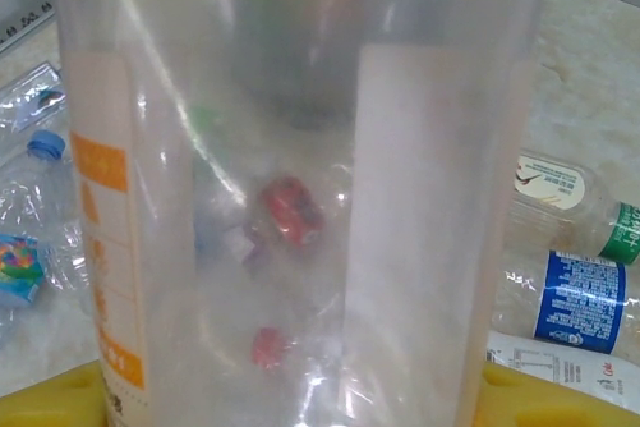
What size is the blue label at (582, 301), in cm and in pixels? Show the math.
Actual size ≈ 5.4 cm
Endpoints: (574, 345), (590, 258)
Size in the image = sqrt((590 - 574)^2 + (345 - 258)^2) = 88 px
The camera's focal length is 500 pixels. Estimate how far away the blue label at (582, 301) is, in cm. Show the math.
Depth = focal length * actual size / size in the image = 500 * 5.4 / 88 = 30.7 cm
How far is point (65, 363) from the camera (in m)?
0.389
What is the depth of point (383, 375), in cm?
6.5
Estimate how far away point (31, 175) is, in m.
0.450
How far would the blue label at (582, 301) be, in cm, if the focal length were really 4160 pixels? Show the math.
Depth = focal length * actual size / size in the image = 4160 * 5.4 / 88 = 255.3 cm
